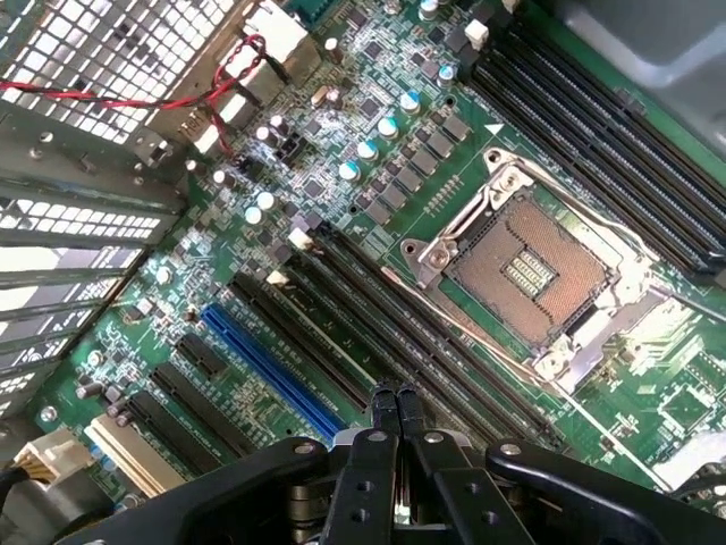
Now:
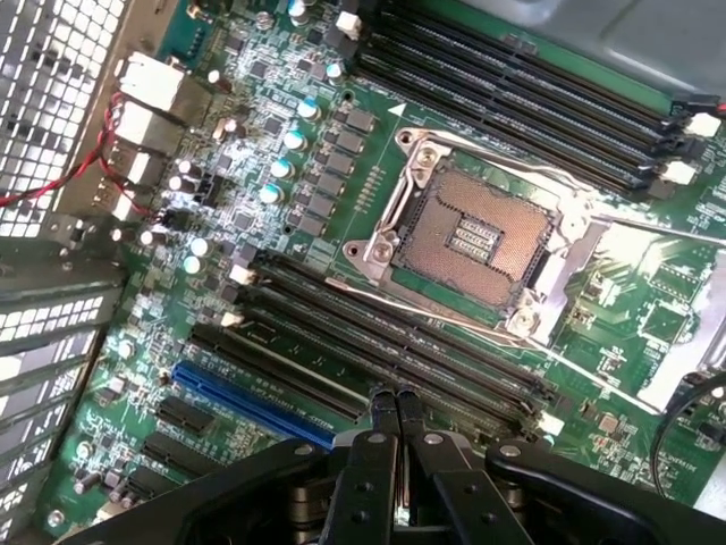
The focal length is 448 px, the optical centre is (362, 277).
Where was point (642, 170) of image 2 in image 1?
[712, 257]
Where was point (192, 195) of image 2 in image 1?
[273, 150]
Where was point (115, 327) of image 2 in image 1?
[159, 252]
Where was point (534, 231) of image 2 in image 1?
[589, 282]
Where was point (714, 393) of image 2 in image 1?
[716, 489]
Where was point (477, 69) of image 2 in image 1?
[582, 112]
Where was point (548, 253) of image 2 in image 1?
[595, 308]
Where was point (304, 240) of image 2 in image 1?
[366, 224]
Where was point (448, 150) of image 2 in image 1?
[531, 181]
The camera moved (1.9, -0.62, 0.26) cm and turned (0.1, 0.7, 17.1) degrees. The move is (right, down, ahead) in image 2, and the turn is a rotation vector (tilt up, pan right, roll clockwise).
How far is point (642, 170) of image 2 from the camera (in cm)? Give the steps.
In image 1: (712, 257)
Lens distortion: small
Without the rotation = (712, 257) rotated by (-0.1, -0.7, -17.1) degrees = (682, 158)
Parallax in x = 682 - 642 = 40 px
Pixels from centre = 682 - 362 = 320 px
Depth = (focal length * move right - pixels from centre * move ahead) / parallax = (448 * 1.9 - 320 * 0.26) / 40 = (851.2 - 83.2) / 40 = 768 / 40 = 19.2 cm
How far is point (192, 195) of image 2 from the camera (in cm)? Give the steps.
In image 1: (273, 150)
Lens distortion: small
Without the rotation = (273, 150) rotated by (-0.1, -0.7, -17.1) degrees = (234, 183)
Parallax in x = 234 - 192 = 42 px
Pixels from centre = 234 - 362 = -128 px
Depth = (focal length * move right - pixels from centre * move ahead) / parallax = (448 * 1.9 - (-128) * 0.26) / 42 = (851.2 - (-33.28)) / 42 = 884.48 / 42 = 21.1 cm
